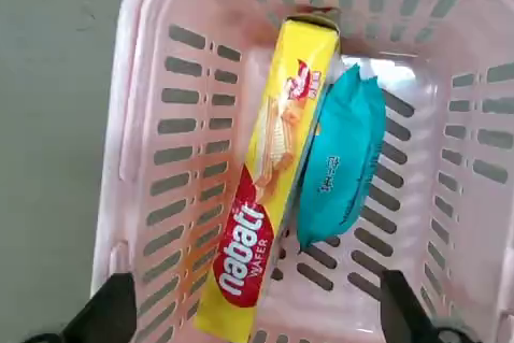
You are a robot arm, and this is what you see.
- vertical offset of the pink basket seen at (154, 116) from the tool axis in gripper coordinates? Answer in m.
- 0.05 m up
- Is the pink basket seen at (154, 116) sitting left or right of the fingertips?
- left
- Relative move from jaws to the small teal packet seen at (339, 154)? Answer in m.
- 0.04 m right, 0.02 m up, 0.13 m forward
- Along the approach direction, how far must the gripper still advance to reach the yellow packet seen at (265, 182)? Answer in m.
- 0.08 m
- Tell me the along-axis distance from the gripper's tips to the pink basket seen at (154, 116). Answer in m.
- 0.06 m
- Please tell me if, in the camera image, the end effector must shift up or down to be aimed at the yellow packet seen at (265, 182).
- up
